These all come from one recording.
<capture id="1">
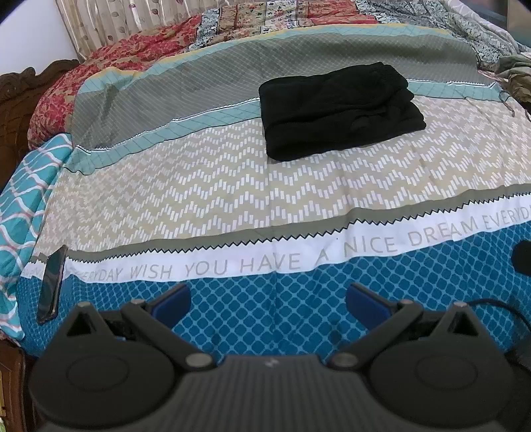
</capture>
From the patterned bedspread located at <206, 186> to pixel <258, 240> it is 14.1 cm.
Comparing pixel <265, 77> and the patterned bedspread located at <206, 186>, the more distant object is pixel <265, 77>.
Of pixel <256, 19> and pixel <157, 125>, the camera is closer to pixel <157, 125>.
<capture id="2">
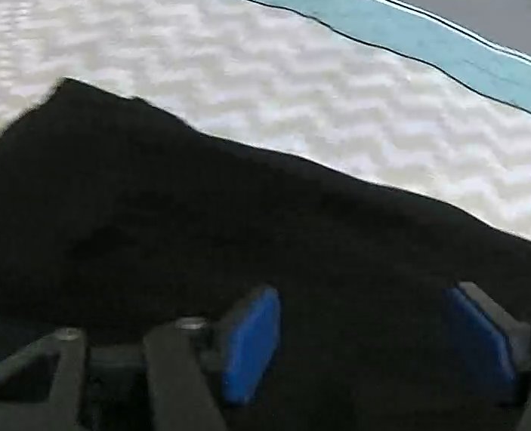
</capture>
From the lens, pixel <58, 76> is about 34.8 cm away.
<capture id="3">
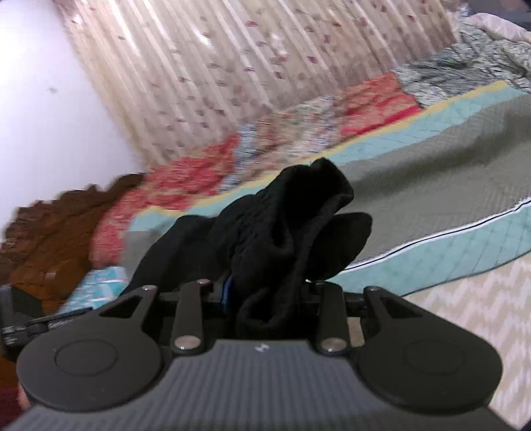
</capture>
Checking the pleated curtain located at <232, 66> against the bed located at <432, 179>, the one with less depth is the bed.
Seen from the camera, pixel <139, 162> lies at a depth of 155.5 cm.
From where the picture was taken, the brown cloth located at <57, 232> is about 88.8 cm away.
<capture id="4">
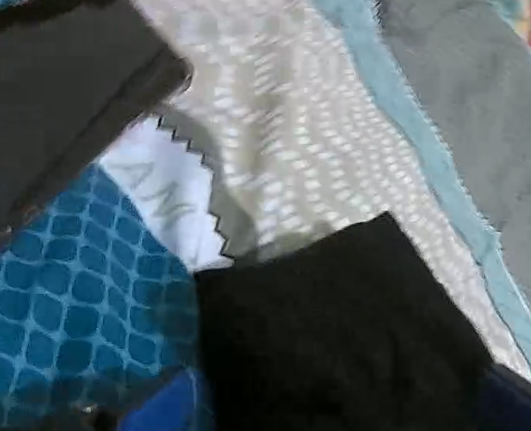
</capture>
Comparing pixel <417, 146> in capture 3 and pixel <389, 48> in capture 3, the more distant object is pixel <389, 48> in capture 3.
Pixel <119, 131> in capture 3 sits 146.2 cm from the camera.
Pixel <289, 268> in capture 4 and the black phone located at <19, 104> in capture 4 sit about 11.0 cm from each other.
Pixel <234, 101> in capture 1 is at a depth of 53.3 cm.
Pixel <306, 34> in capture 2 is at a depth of 43.1 cm.
